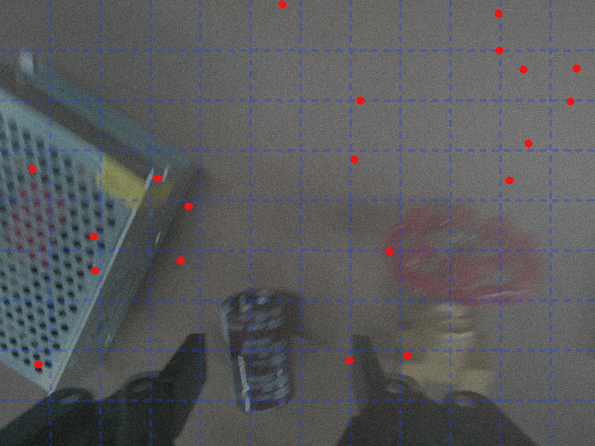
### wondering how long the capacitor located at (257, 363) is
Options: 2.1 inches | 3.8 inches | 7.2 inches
2.1 inches

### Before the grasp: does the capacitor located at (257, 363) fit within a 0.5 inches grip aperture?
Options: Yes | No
No

